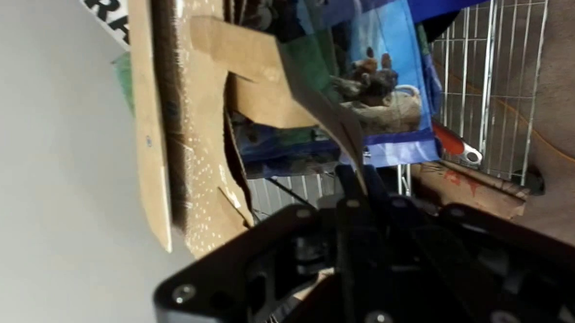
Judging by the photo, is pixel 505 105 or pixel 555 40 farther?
pixel 505 105

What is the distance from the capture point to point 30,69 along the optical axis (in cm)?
68.9

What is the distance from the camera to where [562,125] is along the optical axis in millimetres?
1145

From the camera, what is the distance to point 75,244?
2.419 ft

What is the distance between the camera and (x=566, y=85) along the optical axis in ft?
3.574

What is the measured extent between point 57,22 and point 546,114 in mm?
1394

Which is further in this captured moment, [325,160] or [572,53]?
[572,53]

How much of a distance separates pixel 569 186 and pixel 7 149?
1.574 meters

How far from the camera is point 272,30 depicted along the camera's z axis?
37.0cm

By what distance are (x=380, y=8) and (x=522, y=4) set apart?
3.340 ft

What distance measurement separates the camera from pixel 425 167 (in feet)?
2.319

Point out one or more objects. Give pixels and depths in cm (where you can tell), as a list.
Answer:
- cardboard [206, 162]
- bag [384, 80]: 32.7 cm

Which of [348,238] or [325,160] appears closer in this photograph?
[348,238]

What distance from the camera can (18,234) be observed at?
0.675 m

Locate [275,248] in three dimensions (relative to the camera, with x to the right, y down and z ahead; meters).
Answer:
(-0.003, 0.026, 0.105)

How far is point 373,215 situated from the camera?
0.123m

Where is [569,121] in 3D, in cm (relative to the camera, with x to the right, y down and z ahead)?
(90.5, -12.7, 112.6)

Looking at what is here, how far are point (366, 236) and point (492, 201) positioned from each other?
63.8 cm
